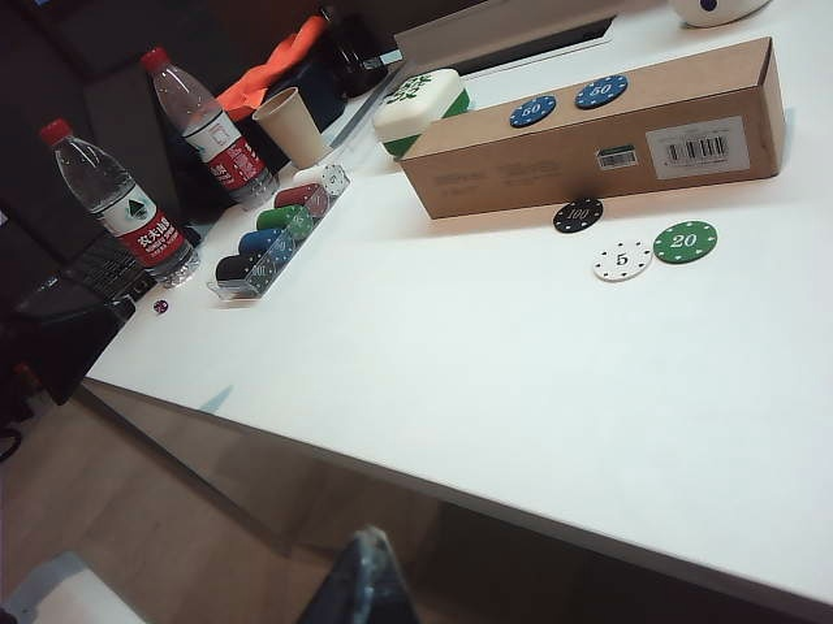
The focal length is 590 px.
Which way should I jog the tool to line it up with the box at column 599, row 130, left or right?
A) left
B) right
B
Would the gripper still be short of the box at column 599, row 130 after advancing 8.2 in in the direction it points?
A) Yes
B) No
A
